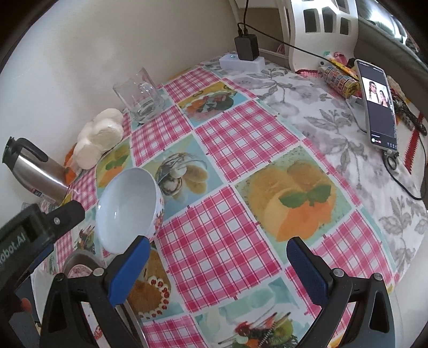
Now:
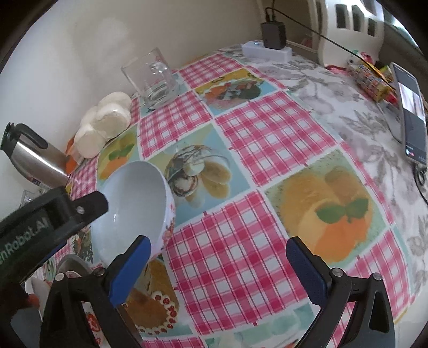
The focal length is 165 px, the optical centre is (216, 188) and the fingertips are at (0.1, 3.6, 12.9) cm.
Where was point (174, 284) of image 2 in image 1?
[166, 268]
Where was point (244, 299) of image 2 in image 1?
[224, 275]
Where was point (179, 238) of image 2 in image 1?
[169, 229]
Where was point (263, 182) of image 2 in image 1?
[233, 178]
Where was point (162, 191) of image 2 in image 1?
[153, 192]
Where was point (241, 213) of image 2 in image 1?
[216, 204]
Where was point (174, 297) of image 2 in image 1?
[166, 279]
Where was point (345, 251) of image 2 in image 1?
[310, 231]
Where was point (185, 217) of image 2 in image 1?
[172, 211]
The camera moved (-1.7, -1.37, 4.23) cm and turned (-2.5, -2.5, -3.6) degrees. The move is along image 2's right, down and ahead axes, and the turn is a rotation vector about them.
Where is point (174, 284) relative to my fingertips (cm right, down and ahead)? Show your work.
In image 1: (166, 268)
Lens distortion: too large to triangulate
Estimated depth: about 15.4 cm
Right of the camera: about -4.6 cm
Down from the camera: about 10.5 cm
Offset = (right, down, depth) - fingertips = (-4.6, 10.5, 15.4) - (0.1, 3.6, 12.9) = (-4.7, 6.9, 2.5) cm
Between the fingers? no
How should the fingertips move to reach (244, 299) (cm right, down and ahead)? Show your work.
In image 1: (224, 275)
Lens distortion: too large to triangulate
Estimated depth: about 13.0 cm
Right of the camera: about 2.7 cm
Down from the camera: about 10.6 cm
Offset = (right, down, depth) - fingertips = (2.7, 10.6, 13.0) - (0.1, 3.6, 12.9) = (2.6, 7.0, 0.1) cm
Between the fingers? no
